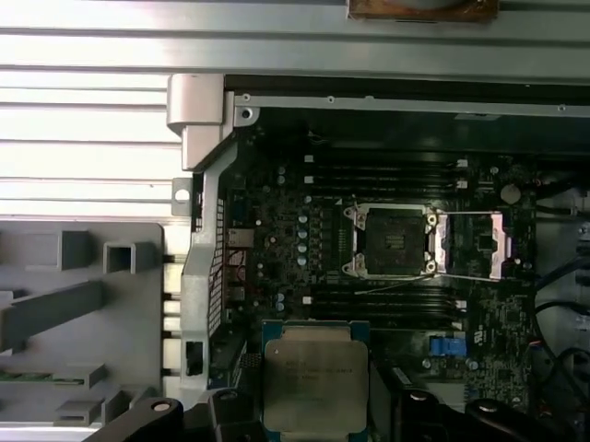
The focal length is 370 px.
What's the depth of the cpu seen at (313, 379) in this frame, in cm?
around 14.9 centimetres

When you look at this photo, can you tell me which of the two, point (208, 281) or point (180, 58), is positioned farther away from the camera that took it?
point (180, 58)

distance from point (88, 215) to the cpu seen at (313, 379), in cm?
around 33.5 centimetres

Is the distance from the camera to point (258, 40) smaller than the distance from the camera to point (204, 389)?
no

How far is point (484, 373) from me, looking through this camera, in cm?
around 36.4 centimetres

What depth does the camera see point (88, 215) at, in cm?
around 38.5 centimetres

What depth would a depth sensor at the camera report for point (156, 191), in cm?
around 38.6 centimetres

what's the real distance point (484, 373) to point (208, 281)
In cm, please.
around 30.7 centimetres

